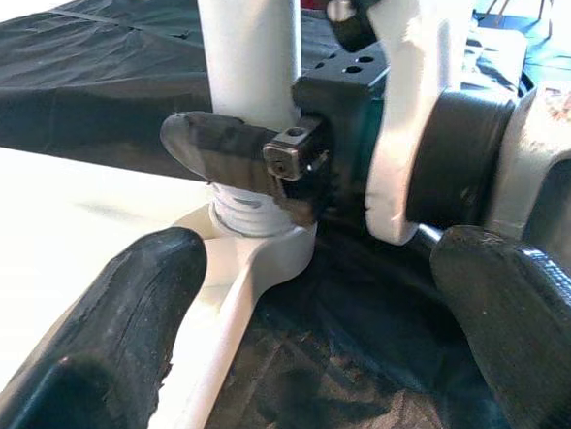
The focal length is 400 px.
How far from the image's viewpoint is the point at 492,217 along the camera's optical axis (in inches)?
3.90

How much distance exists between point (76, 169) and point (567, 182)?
0.211m

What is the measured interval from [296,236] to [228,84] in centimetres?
6.4

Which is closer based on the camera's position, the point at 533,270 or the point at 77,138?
the point at 533,270

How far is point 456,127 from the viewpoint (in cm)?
9.7

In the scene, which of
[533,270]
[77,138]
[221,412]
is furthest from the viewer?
[77,138]

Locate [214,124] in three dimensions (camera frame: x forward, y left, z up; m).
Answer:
(0.127, 0.023, 0.029)

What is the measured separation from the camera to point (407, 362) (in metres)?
0.147

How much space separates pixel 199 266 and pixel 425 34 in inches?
2.87

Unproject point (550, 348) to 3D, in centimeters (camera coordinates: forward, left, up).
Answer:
(6.1, -4.1, -2.1)

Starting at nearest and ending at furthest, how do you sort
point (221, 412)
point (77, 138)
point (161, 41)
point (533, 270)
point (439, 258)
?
point (533, 270) → point (439, 258) → point (221, 412) → point (77, 138) → point (161, 41)

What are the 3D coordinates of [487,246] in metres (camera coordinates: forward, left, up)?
(0.078, -0.040, -0.006)

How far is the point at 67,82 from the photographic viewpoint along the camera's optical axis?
32.8 centimetres

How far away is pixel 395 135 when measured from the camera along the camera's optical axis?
0.099 metres

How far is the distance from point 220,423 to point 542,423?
0.103 meters

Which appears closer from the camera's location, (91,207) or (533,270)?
(533,270)

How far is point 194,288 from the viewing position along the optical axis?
91 mm

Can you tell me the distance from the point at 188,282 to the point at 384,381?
93 millimetres

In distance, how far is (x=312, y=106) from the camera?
0.113 metres

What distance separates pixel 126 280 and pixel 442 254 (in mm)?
70

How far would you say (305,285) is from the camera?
0.177m

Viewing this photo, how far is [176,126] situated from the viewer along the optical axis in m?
0.131

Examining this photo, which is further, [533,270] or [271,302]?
[271,302]
